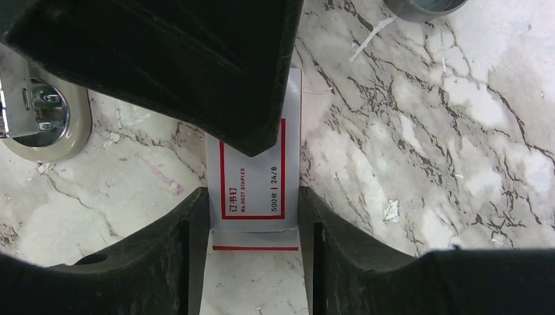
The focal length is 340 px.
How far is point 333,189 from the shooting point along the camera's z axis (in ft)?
0.514

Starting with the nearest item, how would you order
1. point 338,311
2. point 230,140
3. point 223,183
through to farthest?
1. point 338,311
2. point 230,140
3. point 223,183

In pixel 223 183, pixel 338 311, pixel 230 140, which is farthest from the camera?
pixel 223 183

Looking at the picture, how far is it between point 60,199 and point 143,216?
0.038 metres

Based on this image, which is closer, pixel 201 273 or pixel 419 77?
pixel 201 273

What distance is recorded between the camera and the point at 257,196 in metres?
0.144

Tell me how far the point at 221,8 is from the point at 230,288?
0.432 ft

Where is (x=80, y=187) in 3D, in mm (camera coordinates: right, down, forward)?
(-89, 14, 149)

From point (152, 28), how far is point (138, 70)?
0.013m

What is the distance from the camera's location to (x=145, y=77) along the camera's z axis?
8.3 centimetres

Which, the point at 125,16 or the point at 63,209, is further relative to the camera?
the point at 63,209

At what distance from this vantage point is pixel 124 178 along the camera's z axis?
15.0 centimetres

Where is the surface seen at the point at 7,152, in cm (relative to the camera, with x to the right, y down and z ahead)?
(-11.9, -0.2, 14.4)

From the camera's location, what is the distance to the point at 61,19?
65 millimetres

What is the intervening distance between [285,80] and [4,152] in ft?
0.438

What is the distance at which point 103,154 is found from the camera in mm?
147

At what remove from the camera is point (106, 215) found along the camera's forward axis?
15.2cm

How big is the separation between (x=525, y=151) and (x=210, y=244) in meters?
0.153

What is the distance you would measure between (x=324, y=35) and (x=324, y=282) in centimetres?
10.2

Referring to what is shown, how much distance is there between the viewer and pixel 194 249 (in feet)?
0.361

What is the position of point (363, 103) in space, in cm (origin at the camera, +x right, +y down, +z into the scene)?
(3.8, -2.4, 15.0)

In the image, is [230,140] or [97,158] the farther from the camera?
[97,158]

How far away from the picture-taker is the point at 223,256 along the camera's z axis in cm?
16.0
